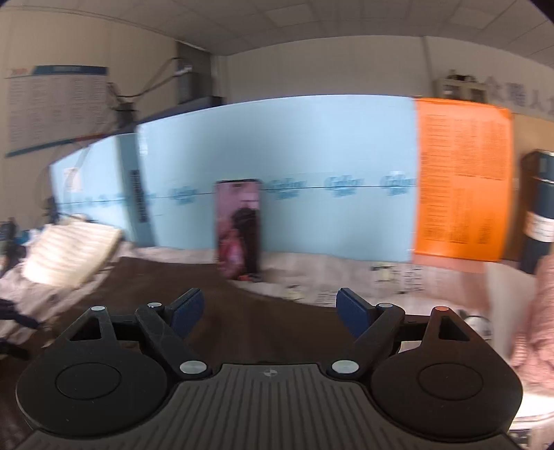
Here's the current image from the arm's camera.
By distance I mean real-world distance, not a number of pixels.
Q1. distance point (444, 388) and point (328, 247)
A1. ~0.374 m

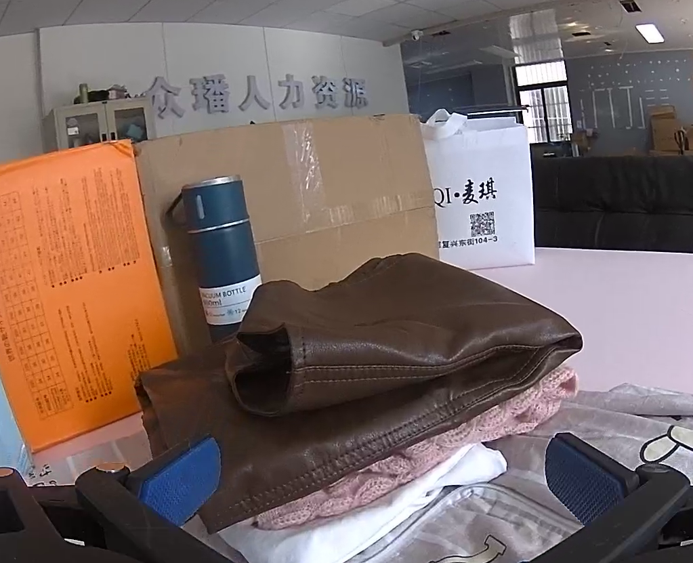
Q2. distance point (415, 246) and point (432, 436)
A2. ~0.488 m

